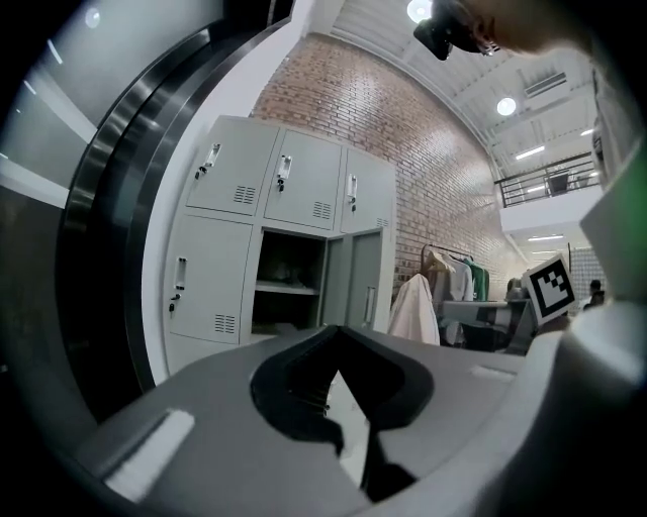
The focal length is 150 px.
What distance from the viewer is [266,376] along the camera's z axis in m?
0.051

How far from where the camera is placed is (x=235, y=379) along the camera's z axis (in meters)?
0.044

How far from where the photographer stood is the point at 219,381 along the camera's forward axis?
41 mm

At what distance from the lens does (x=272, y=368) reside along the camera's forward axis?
0.182ft

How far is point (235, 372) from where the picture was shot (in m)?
0.048

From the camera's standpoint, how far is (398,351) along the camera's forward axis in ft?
0.211

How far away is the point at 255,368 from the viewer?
0.052 meters
